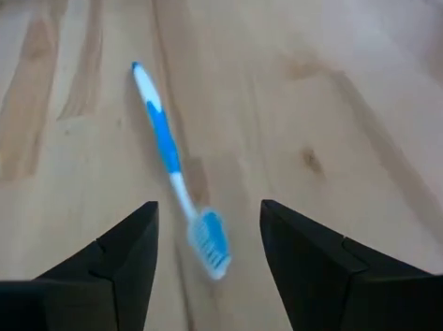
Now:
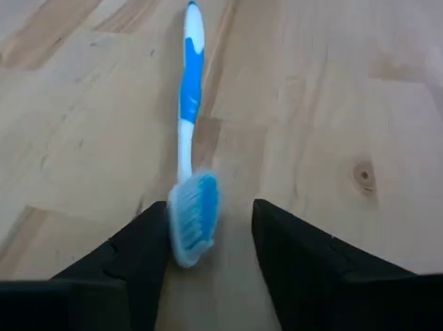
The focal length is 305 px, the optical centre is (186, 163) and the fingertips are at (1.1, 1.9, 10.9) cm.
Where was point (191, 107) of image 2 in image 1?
[172, 158]
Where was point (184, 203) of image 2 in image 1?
[201, 238]
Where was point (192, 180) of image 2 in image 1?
[199, 220]
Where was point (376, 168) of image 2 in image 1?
[317, 152]
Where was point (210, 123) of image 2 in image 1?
[192, 162]
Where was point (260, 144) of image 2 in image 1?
[235, 166]
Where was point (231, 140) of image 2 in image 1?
[213, 170]
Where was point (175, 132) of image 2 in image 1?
[170, 185]
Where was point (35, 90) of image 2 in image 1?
[43, 191]
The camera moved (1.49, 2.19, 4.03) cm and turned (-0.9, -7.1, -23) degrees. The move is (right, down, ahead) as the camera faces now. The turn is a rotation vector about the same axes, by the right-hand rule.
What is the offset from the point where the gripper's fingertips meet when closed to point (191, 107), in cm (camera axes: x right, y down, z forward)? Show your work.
In image 1: (172, 158)
Lens distortion: small
Without the rotation = (172, 158) rotated by (0.9, 7.1, 23) degrees = (213, 156)
Disparity in y = 156 − 107 = 49 px
Pixels from centre = 156 − 163 = -7 px
Depth = (focal length × move down − pixels from centre × move ahead) ÷ disparity = (305 × 2.19 − (-7) × 4.03) ÷ 49 = (667.95 − (-28.21)) ÷ 49 = 696.16 ÷ 49 = 14.2 cm
Right of the camera = (x − centre x) × depth ÷ focal length = (191 − 186) × 14.2 ÷ 305 = 0.2 cm
Down from the camera = (y − centre y) × depth ÷ focal length = (107 − 163) × 14.2 ÷ 305 = -2.6 cm
From the fingertips = (right, down, depth) − fingertips = (0.2, -2.6, 14.2) − (1.1, 1.9, 10.9) = (-0.9, -4.5, 3.3) cm
Would closing now pinch that exact spot? no
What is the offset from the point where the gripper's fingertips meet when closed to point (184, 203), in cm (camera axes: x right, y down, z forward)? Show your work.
In image 1: (201, 238)
Lens distortion: small
Without the rotation = (201, 238) rotated by (0.9, 7.1, 23) degrees = (208, 241)
Disparity in y = 241 − 203 = 38 px
Pixels from centre = 241 − 163 = 78 px
Depth = (focal length × move down − pixels from centre × move ahead) ÷ disparity = (305 × 2.19 − 78 × 4.03) ÷ 38 = (667.95 − 314.34) ÷ 38 = 353.61 ÷ 38 = 9.3 cm
Right of the camera = (x − centre x) × depth ÷ focal length = (184 − 186) × 9.3 ÷ 305 = -0.1 cm
Down from the camera = (y − centre y) × depth ÷ focal length = (203 − 163) × 9.3 ÷ 305 = 1.2 cm
From the fingertips = (right, down, depth) − fingertips = (-0.1, 1.2, 9.3) − (1.1, 1.9, 10.9) = (-1.2, -0.7, -1.6) cm
Would closing now pinch that exact spot? maybe
